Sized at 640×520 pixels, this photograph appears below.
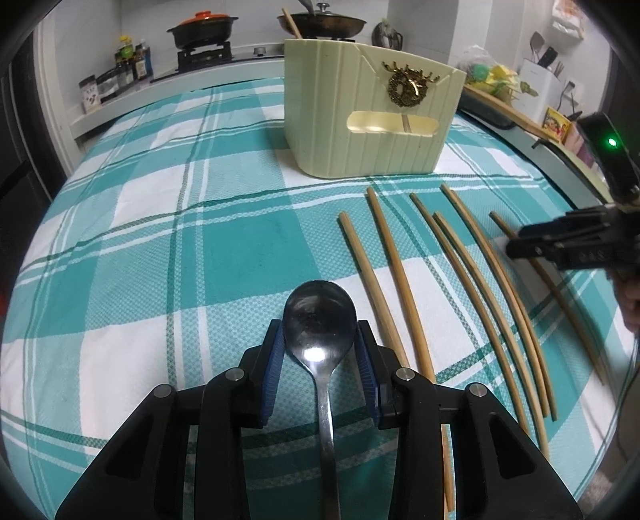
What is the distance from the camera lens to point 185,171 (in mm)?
219

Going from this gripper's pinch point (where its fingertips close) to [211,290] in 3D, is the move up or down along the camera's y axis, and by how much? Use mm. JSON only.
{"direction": "up", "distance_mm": 20}

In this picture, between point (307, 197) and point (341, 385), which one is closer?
point (341, 385)

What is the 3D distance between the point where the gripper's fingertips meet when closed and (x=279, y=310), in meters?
0.02

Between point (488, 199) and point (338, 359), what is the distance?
251 millimetres

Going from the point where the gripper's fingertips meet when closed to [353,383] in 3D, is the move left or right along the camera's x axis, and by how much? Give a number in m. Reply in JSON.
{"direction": "right", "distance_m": 0.018}

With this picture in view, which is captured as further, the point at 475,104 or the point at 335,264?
the point at 475,104

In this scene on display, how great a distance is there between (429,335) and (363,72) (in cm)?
18.5

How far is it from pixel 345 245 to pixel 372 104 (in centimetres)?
11.6

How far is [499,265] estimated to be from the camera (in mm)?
166

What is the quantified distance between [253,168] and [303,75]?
0.10m

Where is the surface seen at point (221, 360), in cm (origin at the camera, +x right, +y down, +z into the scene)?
(-5.0, 5.0, 11.5)

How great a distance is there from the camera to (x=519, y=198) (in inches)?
9.54

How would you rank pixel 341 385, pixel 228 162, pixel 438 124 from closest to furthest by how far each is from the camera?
pixel 341 385 < pixel 438 124 < pixel 228 162

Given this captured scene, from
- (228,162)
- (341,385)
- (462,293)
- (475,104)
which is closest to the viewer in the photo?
(341,385)

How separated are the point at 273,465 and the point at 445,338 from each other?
0.12 meters

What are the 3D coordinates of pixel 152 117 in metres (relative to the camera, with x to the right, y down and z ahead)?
(-0.340, -0.303, 0.355)

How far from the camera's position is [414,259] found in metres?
0.16

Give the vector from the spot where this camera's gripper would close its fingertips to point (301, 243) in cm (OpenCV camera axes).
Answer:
(-1.1, -4.9, 3.6)

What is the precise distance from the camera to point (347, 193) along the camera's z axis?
20.3cm

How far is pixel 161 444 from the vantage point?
0.04m

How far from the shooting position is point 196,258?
15.4 cm

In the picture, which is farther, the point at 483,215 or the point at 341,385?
the point at 483,215

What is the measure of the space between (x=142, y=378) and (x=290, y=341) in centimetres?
9.0

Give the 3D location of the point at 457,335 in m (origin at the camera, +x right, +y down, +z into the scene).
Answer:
(0.085, 0.043, 0.129)

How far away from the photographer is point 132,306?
12.7 cm

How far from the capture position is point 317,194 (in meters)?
0.20
